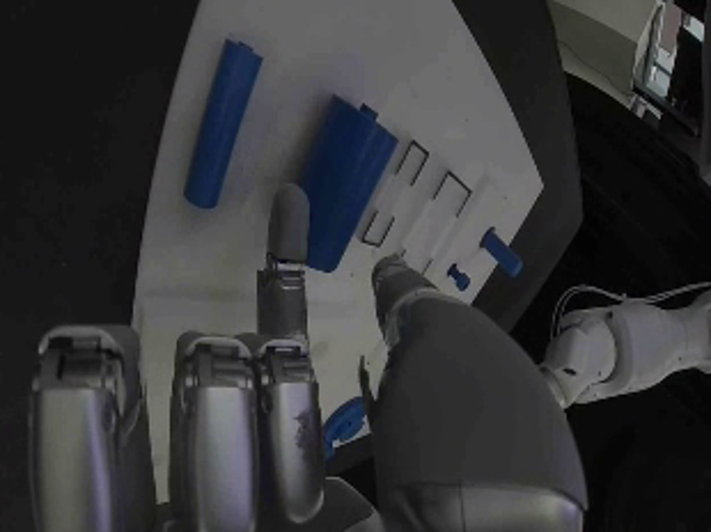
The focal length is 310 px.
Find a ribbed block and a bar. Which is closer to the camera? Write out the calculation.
Ribbed block: pixel (352, 168), depth ≈ 12.1 cm
Bar: pixel (219, 124), depth ≈ 9.8 cm
Depths: 9.8 < 12.1
Closer to the camera: bar
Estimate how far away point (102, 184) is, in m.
0.098
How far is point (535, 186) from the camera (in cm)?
30.7
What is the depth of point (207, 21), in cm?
8.6
